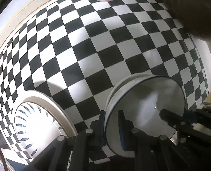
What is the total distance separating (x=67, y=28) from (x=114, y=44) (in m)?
0.121

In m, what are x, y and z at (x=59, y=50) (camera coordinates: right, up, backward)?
(-0.102, 0.077, -0.176)

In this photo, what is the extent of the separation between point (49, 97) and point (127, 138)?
0.587 feet

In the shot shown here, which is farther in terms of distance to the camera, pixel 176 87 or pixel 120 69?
pixel 120 69

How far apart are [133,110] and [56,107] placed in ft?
0.435

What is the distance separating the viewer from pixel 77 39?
0.578 feet

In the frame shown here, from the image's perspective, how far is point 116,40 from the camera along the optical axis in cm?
17.6

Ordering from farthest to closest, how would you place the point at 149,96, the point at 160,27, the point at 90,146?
the point at 160,27, the point at 149,96, the point at 90,146

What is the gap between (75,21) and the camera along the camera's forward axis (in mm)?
176

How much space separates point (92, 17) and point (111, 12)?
48 millimetres

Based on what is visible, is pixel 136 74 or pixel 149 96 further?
pixel 136 74

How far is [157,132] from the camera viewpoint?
0.419ft

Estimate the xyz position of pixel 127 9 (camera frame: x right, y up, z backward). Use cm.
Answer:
(5.3, 19.7, -17.5)

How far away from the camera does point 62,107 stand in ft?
0.582

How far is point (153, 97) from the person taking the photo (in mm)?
140

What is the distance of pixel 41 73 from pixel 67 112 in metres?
0.109

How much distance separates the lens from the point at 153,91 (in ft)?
0.449

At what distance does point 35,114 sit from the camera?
155 mm

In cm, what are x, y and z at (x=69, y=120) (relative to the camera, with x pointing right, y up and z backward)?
(-6.2, -5.9, -14.2)

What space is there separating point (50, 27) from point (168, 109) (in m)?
0.321

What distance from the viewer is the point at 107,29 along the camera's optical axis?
0.176 metres

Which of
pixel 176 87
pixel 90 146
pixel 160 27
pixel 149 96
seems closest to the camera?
pixel 90 146

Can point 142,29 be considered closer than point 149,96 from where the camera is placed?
No
